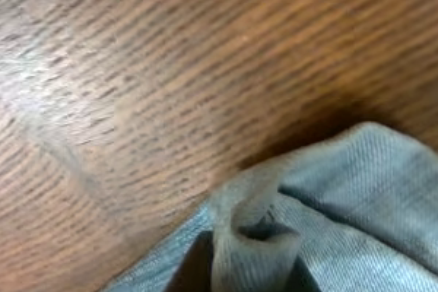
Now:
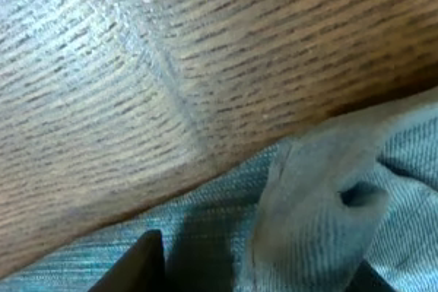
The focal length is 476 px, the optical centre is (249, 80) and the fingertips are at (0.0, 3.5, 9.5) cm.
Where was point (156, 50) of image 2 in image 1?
[55, 139]
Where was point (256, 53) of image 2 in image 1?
[143, 131]
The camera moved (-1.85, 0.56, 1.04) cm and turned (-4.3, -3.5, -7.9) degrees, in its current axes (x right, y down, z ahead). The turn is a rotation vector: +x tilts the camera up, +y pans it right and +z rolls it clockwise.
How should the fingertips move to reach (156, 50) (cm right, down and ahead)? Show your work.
Match in image 1: (55, 139)
Lens distortion: small
Without the rotation = (55, 139) rotated by (4.3, 3.5, 7.9) degrees = (85, 78)
Disparity in x = 85 - 156 = -71 px
Pixels from centre = 85 - 249 = -164 px
Depth = (focal length × move right - pixels from centre × move ahead) / disparity = (476 × (-1.85) - (-164) × 1.04) / (-71) = (-880.6 - (-170.56)) / (-71) = -710.04 / (-71) = 10.0 cm
Right of the camera = (x - centre x) × depth / focal length = (156 - 249) × 10.0 / 476 = -2.0 cm
Down from the camera = (y - centre y) × depth / focal length = (50 - 80) × 10.0 / 476 = -0.6 cm
Offset = (right, down, depth) - fingertips = (-2.0, -0.6, 10.0) - (0.0, 3.5, 9.5) = (-2.0, -4.1, 0.5) cm
Would the fingertips close on that exact spot? no
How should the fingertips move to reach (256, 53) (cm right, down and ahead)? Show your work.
Match in image 1: (143, 131)
Lens distortion: small
Without the rotation = (143, 131) rotated by (4.3, 3.5, 7.9) degrees = (170, 82)
Disparity in x = 170 - 256 = -86 px
Pixels from centre = 170 - 249 = -79 px
Depth = (focal length × move right - pixels from centre × move ahead) / disparity = (476 × (-1.85) - (-79) × 1.04) / (-86) = (-880.6 - (-82.16)) / (-86) = -798.44 / (-86) = 9.3 cm
Right of the camera = (x - centre x) × depth / focal length = (256 - 249) × 9.3 / 476 = 0.1 cm
Down from the camera = (y - centre y) × depth / focal length = (53 - 80) × 9.3 / 476 = -0.5 cm
Offset = (right, down, depth) - fingertips = (0.1, -0.5, 9.3) - (0.0, 3.5, 9.5) = (0.1, -4.0, -0.2) cm
Would the fingertips close on that exact spot? no
